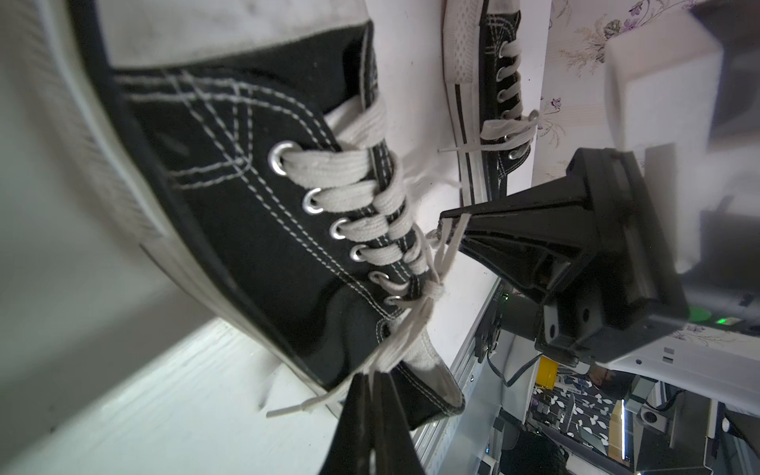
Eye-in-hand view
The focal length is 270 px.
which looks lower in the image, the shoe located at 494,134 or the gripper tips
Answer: The gripper tips are lower in the image.
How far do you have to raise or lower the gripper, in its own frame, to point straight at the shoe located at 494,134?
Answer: You need 61 mm up.
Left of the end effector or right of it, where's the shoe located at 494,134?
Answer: Going by the photo, right.
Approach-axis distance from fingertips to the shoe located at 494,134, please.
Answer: 143 mm forward.
